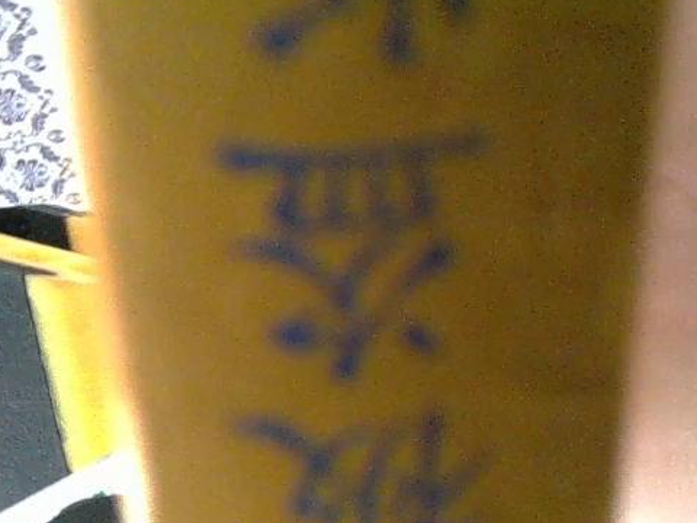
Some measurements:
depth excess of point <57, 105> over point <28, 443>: 39 centimetres
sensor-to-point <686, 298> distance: 9 centimetres
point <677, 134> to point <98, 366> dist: 10 centimetres
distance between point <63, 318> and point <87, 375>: 1 centimetre
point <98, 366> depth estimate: 9 centimetres
